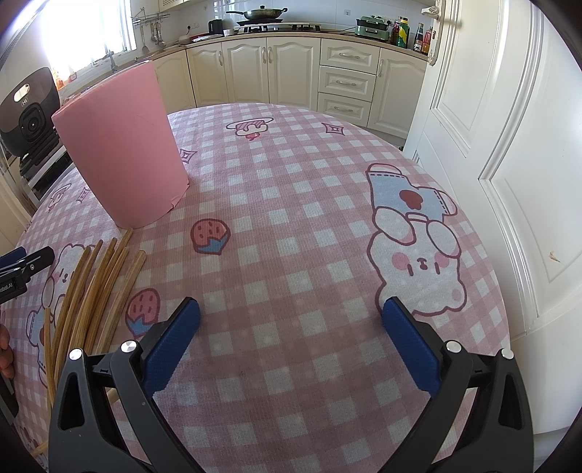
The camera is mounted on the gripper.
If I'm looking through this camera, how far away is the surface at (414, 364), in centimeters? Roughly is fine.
7 centimeters or so.
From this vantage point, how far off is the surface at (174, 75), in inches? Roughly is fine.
It's about 53 inches away.
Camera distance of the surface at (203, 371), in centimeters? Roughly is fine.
Estimated at 9 centimeters.
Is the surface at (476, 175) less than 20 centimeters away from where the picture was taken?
no
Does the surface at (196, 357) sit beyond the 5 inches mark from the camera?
no
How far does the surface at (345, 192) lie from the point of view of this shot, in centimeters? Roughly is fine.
Somewhere near 16 centimeters.
